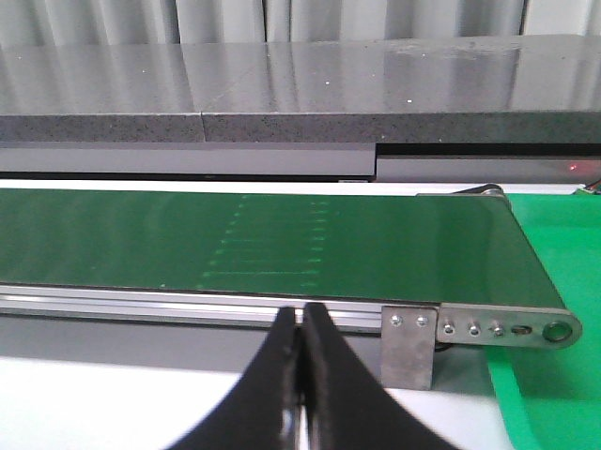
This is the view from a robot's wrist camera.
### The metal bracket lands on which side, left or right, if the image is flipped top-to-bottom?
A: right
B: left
A

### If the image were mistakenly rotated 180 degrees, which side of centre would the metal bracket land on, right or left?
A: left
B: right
A

